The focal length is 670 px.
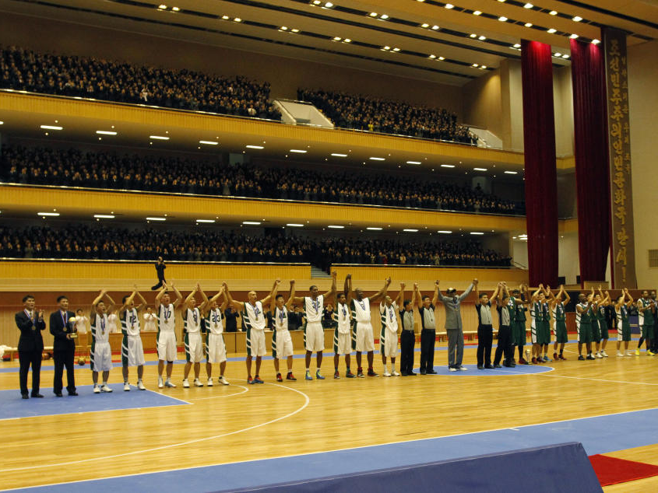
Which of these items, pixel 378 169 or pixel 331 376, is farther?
pixel 378 169

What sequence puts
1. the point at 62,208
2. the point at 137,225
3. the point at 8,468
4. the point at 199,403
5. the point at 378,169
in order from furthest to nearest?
the point at 378,169
the point at 137,225
the point at 62,208
the point at 199,403
the point at 8,468

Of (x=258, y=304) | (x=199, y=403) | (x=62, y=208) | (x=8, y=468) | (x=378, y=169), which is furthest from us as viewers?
(x=378, y=169)

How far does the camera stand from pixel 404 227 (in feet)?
127

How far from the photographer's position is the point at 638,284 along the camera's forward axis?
3762 centimetres

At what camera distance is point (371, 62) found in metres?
42.0

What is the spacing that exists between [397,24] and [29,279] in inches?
891

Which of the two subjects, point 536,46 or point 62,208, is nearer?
point 62,208

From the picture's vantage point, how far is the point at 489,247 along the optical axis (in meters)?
43.6

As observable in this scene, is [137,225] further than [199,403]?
Yes

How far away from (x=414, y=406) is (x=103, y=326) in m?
6.54

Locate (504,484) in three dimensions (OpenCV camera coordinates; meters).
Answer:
(1.02, 1.38, 3.90)

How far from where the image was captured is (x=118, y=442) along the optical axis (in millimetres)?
8512

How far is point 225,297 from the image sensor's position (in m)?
14.6

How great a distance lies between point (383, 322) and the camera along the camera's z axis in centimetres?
1583

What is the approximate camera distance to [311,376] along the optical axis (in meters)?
16.0

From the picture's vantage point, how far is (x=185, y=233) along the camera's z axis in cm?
3283

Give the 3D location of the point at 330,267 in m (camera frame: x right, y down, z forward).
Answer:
(0.08, 1.07, 33.59)

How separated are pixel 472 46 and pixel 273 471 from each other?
37.1 m

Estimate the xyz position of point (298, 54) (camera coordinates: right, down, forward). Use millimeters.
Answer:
(-1805, -11413, 40015)

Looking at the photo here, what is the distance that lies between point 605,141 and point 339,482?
3737 cm

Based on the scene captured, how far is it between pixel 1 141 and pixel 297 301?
71.9ft

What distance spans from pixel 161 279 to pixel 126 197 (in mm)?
6029
